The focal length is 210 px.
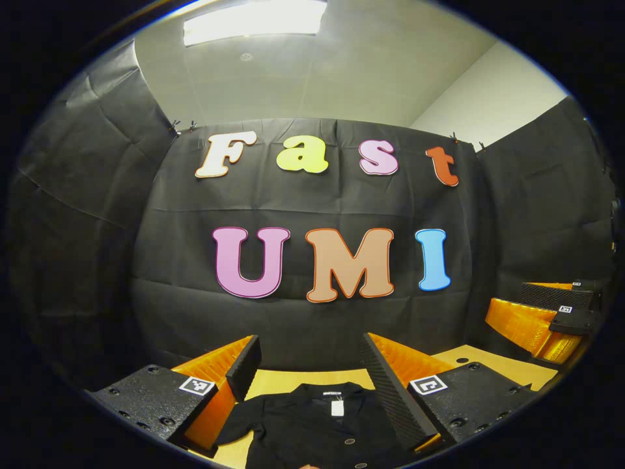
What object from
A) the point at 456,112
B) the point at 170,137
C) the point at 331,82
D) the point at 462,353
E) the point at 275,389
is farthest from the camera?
the point at 331,82

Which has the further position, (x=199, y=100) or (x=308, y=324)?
(x=199, y=100)

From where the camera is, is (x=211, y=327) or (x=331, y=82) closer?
(x=211, y=327)

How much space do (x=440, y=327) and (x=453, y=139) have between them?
119.9cm

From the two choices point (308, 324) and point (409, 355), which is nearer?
point (409, 355)

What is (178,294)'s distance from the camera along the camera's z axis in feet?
2.13

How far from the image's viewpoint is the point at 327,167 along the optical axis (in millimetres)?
841

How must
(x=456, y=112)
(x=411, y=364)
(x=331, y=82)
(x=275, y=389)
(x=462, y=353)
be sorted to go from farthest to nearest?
(x=331, y=82) > (x=456, y=112) > (x=462, y=353) > (x=275, y=389) > (x=411, y=364)

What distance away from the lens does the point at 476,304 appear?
2.049ft

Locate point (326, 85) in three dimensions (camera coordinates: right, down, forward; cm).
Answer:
(14.8, -180.7, 163.9)

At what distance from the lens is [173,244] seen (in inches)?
28.13

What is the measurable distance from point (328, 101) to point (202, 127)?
5.327 feet

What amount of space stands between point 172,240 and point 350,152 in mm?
895

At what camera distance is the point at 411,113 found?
72.27 inches

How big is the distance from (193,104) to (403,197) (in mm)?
2664

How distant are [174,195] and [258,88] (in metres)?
1.87

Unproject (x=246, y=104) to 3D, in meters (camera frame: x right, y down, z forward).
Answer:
(-0.795, -1.781, 1.925)

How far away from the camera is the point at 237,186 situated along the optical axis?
0.81 meters

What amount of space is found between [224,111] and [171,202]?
80.96 inches

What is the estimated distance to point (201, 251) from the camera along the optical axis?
718 mm

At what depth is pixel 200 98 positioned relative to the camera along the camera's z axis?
166.3 centimetres

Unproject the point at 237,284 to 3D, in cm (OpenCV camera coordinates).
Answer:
(-27.0, 20.5, 68.6)

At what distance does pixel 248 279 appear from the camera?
695mm
